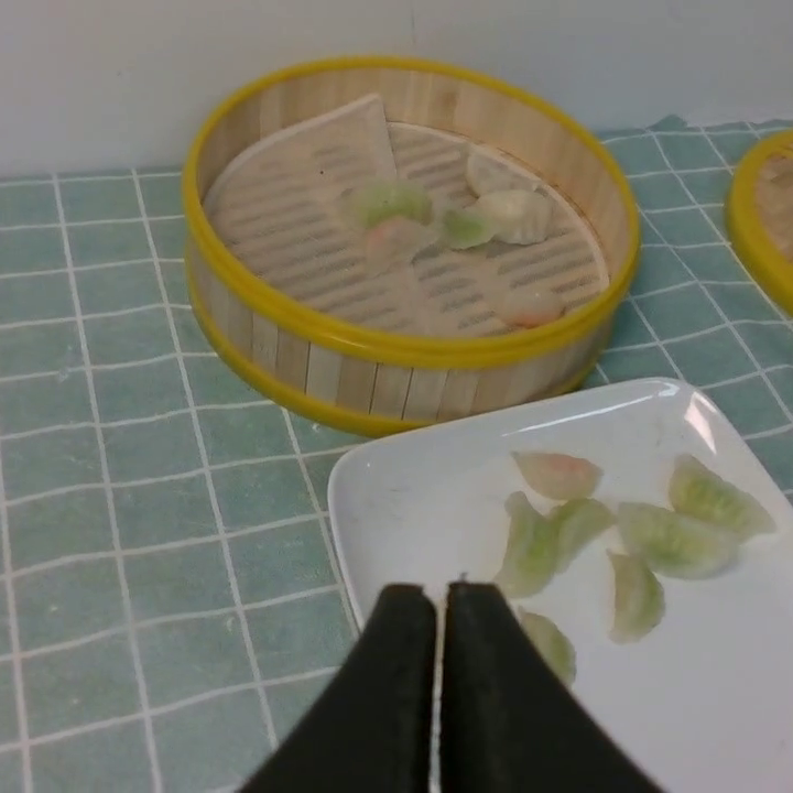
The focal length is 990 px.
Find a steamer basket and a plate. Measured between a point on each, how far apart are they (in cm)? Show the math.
Steamer basket: at (377, 381), depth ~ 50.0 cm
Plate: at (763, 697), depth ~ 46.0 cm
Gap across the image ~ 23.2 cm
Depth gap = 50.0 - 46.0 = 4.0 cm
Total distance = sqrt(gap across the image**2 + depth gap**2) = sqrt(23.2**2 + 4.0**2) = 23.5 cm
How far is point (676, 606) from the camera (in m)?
0.485
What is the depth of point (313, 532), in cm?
48.5
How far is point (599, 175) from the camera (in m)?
0.612
